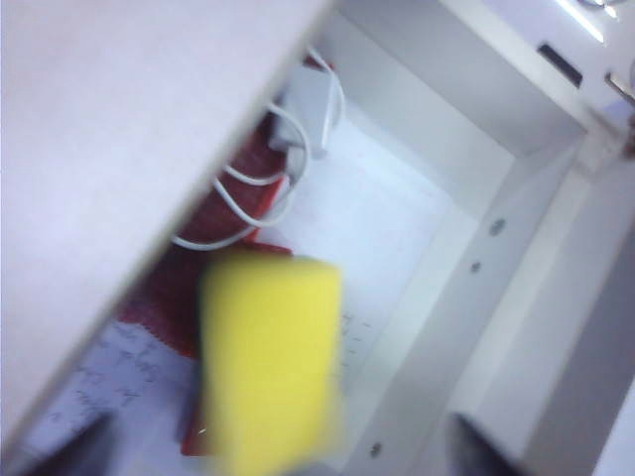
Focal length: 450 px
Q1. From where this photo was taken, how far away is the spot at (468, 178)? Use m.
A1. ~0.319 metres

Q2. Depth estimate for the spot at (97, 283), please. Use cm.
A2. ~10.3 centimetres

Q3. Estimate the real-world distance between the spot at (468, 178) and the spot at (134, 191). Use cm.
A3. ~26.0 centimetres

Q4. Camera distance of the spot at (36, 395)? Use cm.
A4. ~9.9 centimetres

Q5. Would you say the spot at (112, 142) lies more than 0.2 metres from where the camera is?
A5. no

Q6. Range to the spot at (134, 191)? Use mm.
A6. ~106 millimetres

